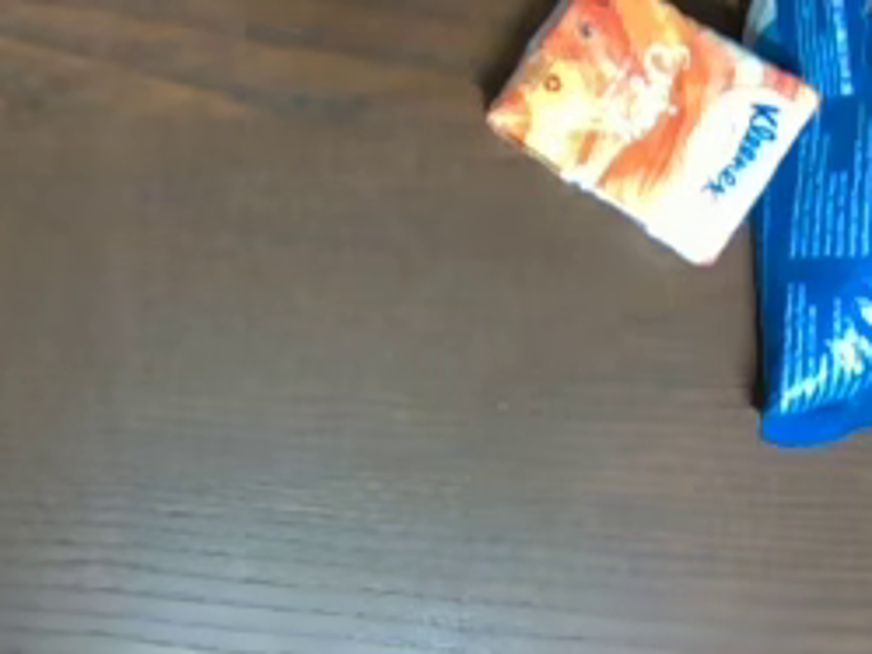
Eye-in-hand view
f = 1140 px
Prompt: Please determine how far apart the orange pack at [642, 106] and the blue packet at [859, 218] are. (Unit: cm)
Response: Approx. 6.4 cm

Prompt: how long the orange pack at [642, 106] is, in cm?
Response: Approx. 7.2 cm

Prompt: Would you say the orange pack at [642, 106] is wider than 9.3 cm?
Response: No

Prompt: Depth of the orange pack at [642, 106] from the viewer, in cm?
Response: Approx. 29.8 cm

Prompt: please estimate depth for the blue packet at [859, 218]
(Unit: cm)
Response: Approx. 29.7 cm

